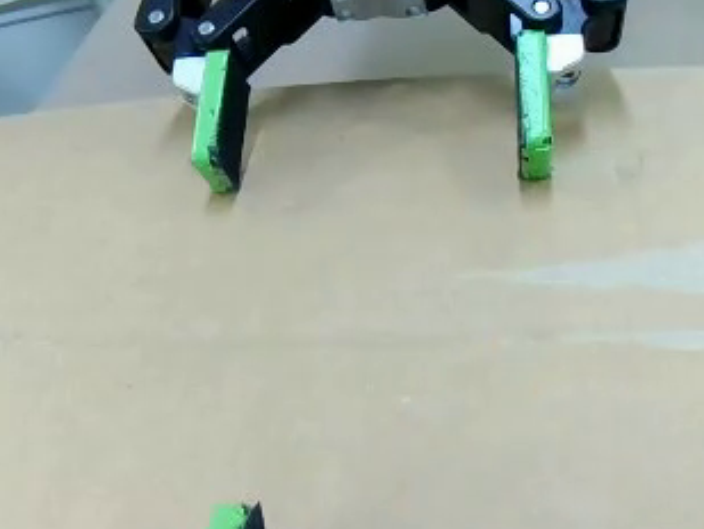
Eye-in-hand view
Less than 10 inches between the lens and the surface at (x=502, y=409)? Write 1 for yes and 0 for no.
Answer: 1
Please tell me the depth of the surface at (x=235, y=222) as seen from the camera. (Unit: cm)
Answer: Somewhere near 23.6 centimeters.
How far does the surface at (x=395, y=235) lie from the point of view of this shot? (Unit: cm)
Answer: 22.2 centimeters from the camera.
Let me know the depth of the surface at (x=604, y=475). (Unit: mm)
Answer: 158 millimeters from the camera.
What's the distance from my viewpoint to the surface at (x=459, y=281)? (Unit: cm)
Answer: 20.6 centimeters or so.
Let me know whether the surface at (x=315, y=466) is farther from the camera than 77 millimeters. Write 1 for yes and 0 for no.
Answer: 1
